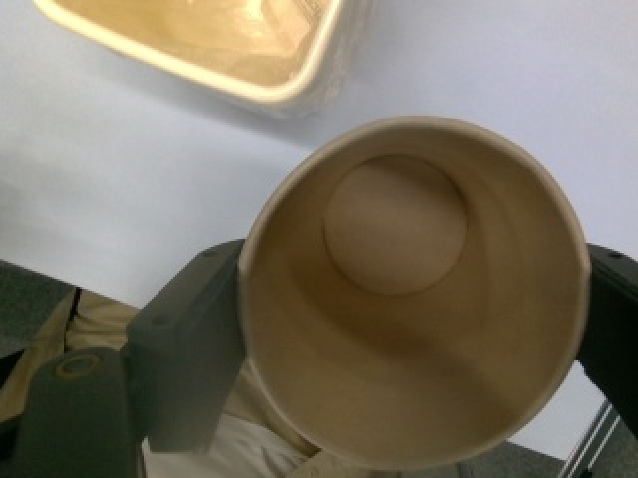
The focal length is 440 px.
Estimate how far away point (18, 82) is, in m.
0.362
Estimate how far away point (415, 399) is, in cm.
11.6
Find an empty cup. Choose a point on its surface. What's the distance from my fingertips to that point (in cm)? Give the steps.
Where the fingertips would meet: at (400, 263), depth ≈ 11.2 cm
Empty cup: at (413, 299), depth ≈ 17.7 cm
Ahead = object depth - fingertip depth = 17.7 - 11.2 = 6.5 cm
Right of the fingertips ≈ 1.1 cm
Down from the fingertips ≈ 1.8 cm
Distance = sqrt(ahead^2 + right^2 + down^2) = sqrt(6.5^2 + 1.1^2 + 1.8^2) = 6.8 cm
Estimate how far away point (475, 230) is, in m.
0.165
